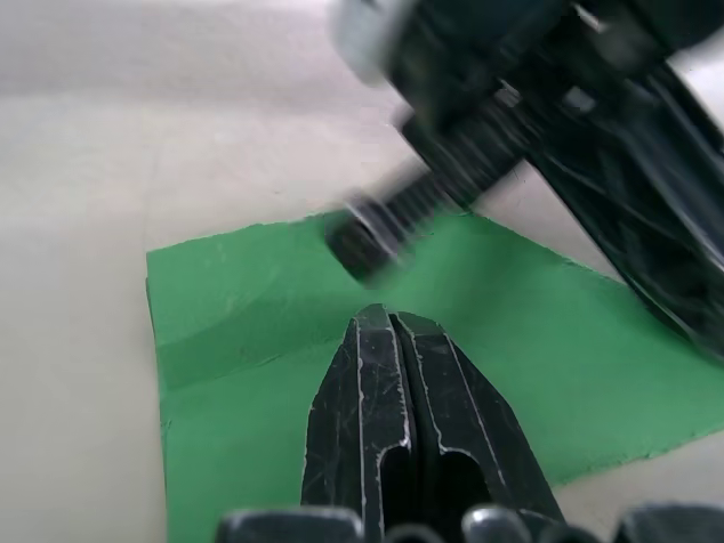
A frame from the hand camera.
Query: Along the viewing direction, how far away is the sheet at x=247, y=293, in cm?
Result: 11.4 cm
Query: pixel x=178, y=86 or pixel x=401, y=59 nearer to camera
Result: pixel x=401, y=59
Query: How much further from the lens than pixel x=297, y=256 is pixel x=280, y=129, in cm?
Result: 4.2 cm
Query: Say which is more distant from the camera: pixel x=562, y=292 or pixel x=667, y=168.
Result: pixel x=562, y=292
